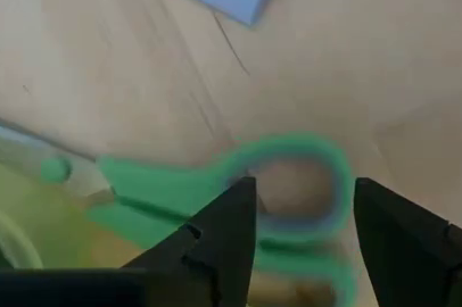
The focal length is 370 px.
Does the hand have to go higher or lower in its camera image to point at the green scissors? down
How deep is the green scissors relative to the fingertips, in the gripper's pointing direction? 22 millimeters
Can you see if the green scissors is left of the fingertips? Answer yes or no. yes
